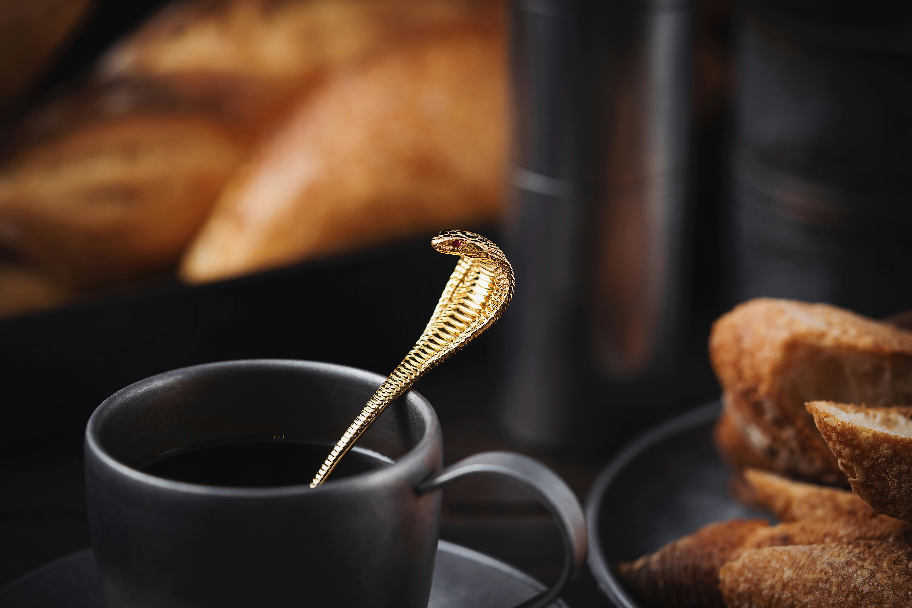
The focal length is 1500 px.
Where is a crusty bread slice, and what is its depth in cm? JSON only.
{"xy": [803, 498], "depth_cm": 43.0}
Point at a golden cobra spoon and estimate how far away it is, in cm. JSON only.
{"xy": [443, 326], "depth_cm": 34.3}
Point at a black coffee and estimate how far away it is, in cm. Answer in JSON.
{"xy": [257, 463], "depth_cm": 35.7}
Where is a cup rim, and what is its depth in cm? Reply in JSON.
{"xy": [267, 490], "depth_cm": 31.5}
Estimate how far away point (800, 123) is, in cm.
54.3
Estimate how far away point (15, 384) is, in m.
0.509
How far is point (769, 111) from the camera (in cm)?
55.8
